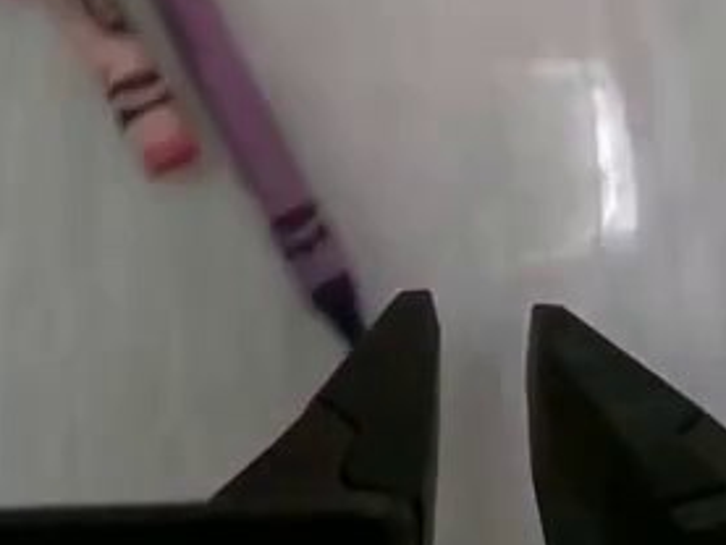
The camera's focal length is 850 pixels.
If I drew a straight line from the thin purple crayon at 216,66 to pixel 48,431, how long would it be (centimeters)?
Looks like 5.5cm.
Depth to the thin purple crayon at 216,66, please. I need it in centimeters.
12.1cm.
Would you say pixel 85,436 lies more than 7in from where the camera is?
no
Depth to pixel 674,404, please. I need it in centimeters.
Roughly 7.6cm.
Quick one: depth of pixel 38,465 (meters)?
0.118m from the camera.
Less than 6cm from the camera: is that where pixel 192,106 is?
no
